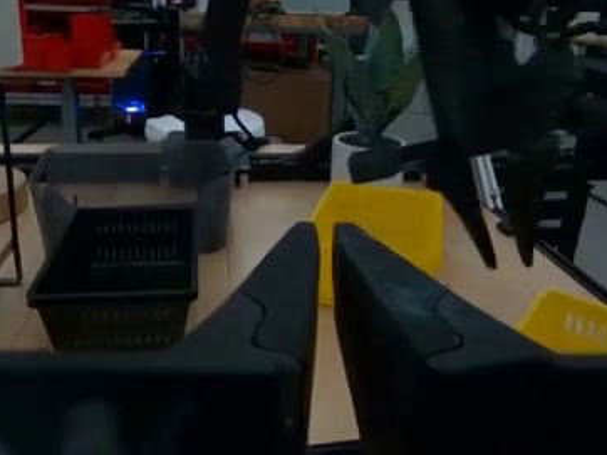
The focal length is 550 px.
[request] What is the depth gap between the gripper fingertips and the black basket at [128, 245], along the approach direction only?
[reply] 35 centimetres along the approach axis.
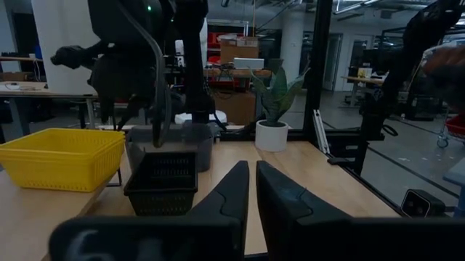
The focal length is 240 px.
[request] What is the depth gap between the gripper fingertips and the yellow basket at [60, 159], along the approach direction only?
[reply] 24 centimetres along the approach axis.
